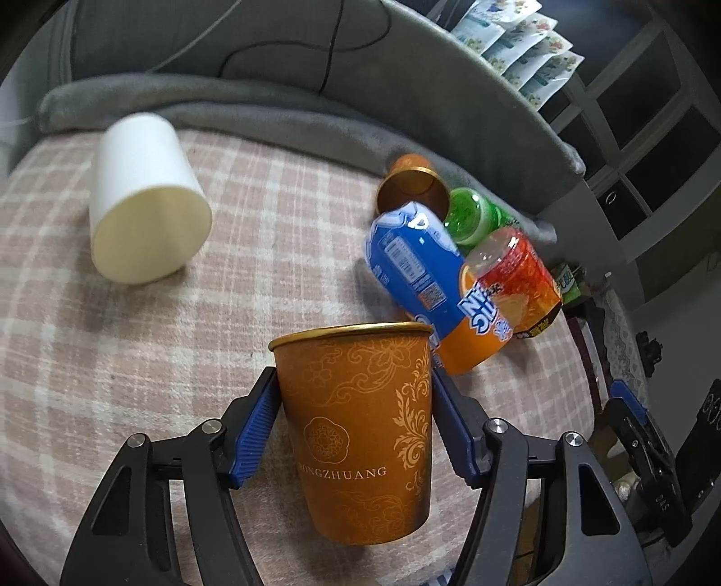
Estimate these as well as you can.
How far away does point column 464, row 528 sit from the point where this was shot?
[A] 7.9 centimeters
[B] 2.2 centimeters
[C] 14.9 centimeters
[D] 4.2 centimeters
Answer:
C
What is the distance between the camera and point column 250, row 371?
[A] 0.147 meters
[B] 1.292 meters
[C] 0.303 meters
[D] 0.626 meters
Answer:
A
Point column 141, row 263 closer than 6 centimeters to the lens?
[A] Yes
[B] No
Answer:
B
